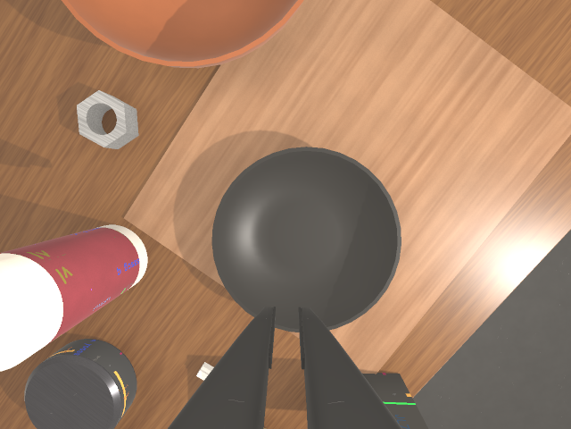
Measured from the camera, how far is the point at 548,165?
26.5cm

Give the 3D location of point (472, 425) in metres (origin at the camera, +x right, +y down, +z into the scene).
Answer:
(0.665, 0.751, 1.127)

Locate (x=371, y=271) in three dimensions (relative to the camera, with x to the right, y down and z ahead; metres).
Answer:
(0.071, 0.047, 0.260)

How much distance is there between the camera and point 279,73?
26.1 centimetres

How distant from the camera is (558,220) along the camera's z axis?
27.0cm

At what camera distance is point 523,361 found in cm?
109.1

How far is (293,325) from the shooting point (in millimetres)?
256

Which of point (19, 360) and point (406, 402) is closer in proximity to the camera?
point (19, 360)

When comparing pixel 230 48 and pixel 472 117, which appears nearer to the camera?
pixel 230 48

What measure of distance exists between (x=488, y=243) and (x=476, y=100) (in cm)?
12.1

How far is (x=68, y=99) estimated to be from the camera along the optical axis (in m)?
0.272

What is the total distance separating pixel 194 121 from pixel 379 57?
161 mm

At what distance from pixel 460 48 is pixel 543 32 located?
0.219 ft

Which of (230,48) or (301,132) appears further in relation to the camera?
(301,132)

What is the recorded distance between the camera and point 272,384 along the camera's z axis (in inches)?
11.72

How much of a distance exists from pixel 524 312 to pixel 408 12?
3.901 ft

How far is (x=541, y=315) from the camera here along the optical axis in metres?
1.069
